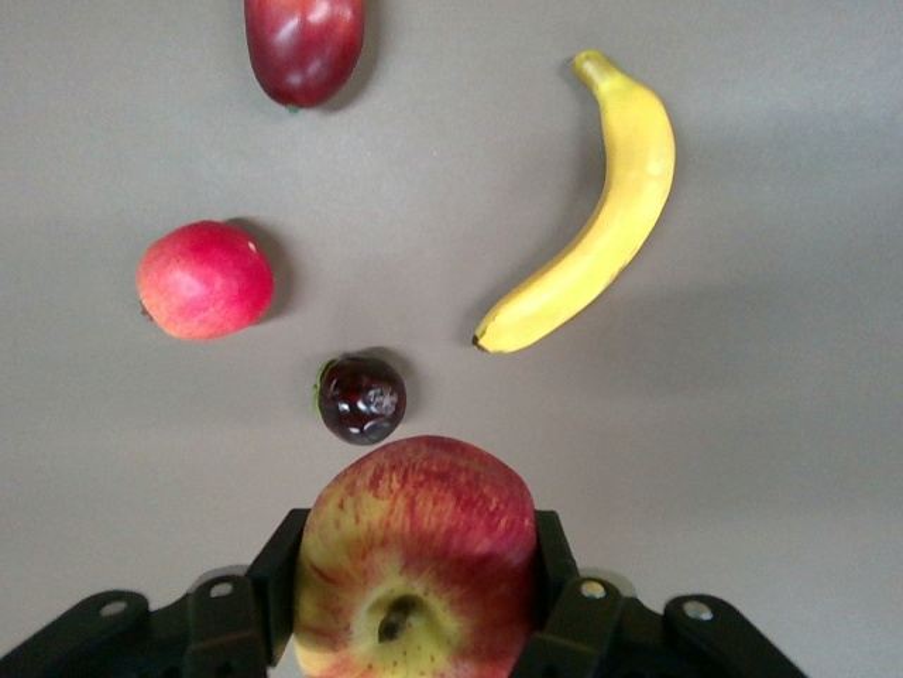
the small dark round fruit at pixel x=361, y=399 width across:
58 millimetres.
the apple or the pinkish-red round fruit at pixel x=205, y=278 in front:
The apple.
range the pinkish-red round fruit at pixel x=205, y=278 to the banana at pixel x=598, y=212:
239 millimetres.
more distant of the brown table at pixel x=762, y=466 / the banana:
The brown table.
which farther the oblong dark red fruit at pixel x=304, y=45 or the small dark round fruit at pixel x=361, y=399:
The small dark round fruit.
